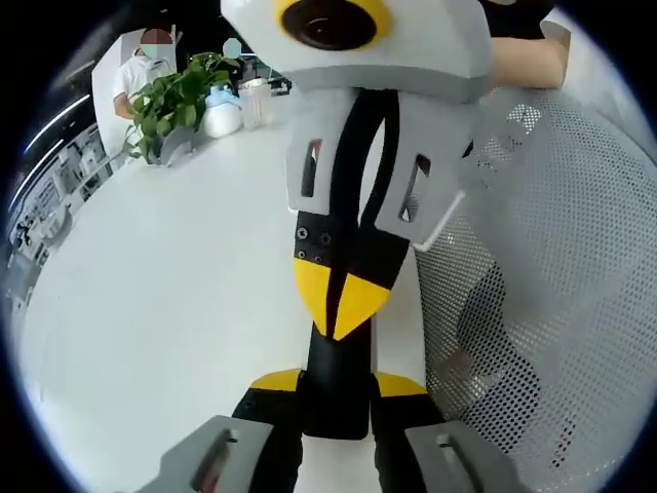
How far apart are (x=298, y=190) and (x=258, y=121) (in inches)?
20.35

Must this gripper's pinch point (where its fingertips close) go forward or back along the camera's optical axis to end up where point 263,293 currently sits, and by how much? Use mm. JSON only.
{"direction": "forward", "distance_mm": 35}

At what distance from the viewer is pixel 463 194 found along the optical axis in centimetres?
7.2

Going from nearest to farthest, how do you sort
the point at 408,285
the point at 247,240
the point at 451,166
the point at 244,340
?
1. the point at 451,166
2. the point at 244,340
3. the point at 408,285
4. the point at 247,240

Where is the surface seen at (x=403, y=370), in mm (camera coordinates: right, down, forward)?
(41, 67, 123)

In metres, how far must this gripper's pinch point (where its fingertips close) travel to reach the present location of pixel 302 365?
0.025

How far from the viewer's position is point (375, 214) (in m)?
0.086

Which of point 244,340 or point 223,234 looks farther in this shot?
point 223,234

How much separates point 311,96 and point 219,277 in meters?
0.156

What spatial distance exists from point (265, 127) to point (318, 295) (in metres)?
0.557

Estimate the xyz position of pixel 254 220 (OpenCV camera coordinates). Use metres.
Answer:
(-0.092, -0.048, 0.215)

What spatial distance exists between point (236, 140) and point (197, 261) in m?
0.392

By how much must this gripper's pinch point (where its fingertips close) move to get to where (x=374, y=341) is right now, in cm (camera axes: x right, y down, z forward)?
(2.5, 0.0, 1.2)

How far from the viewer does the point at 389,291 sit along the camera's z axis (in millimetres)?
93

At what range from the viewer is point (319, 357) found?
0.122 meters

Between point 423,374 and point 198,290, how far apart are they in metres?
0.187

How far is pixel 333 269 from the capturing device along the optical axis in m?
0.101

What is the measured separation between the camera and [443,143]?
0.066m

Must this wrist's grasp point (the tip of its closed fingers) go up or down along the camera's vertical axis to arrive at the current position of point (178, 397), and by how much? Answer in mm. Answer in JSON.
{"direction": "down", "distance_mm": 44}

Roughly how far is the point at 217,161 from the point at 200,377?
1.241 ft

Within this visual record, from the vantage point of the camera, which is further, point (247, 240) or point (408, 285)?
point (247, 240)

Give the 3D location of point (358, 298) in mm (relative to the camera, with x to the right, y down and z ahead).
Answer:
(9, 15, 99)

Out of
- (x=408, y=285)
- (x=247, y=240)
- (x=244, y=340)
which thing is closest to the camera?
(x=244, y=340)

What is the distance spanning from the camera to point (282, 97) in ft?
3.234

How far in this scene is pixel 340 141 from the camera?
0.270 feet

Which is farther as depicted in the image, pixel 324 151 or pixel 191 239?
pixel 191 239

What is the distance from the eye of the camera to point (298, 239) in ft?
0.339
